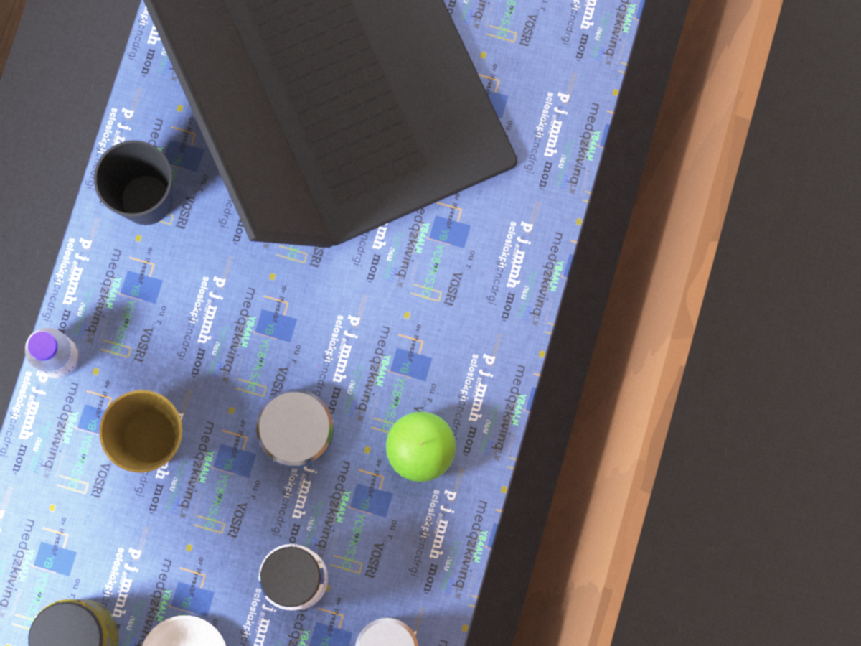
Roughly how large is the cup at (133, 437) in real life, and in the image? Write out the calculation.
Physical span ≈ 8.8 cm
Edge pixels: (111, 460), (169, 402)
Apparent span = √((169 - 111)² + (460 - 402)²) = 82 px
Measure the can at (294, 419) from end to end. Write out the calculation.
Physical span ≈ 8.5 cm
Edge pixels: (294, 389), (294, 466)
Apparent span = 466 - 389 = 77 px
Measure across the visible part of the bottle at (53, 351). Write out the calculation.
Physical span ≈ 4.6 cm
Edge pixels: (39, 370), (65, 336)
Apparent span = √((65 - 39)² + (370 - 336)²) = 43 px
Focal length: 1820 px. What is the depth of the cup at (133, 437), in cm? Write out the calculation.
Distance from the camera = focal length · physical span / apparent span = 1820 · 8.8 / 82 = 195.3 cm
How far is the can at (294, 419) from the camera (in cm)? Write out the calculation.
Distance from the camera = focal length · physical span / apparent span = 1820 · 8.5 / 77 = 200.9 cm
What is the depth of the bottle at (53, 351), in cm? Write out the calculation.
Distance from the camera = focal length · physical span / apparent span = 1820 · 4.6 / 43 = 194.7 cm
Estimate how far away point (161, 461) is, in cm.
197.6
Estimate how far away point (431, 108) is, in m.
2.081
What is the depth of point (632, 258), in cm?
256.4
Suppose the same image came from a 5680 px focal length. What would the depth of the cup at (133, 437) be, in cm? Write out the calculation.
Distance from the camera = focal length · physical span / apparent span = 5680 · 8.8 / 82 = 609.6 cm
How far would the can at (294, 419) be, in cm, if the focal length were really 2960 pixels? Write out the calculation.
Distance from the camera = focal length · physical span / apparent span = 2960 · 8.5 / 77 = 326.8 cm
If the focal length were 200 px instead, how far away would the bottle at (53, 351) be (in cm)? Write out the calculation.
Distance from the camera = focal length · physical span / apparent span = 200 · 4.6 / 43 = 21.4 cm
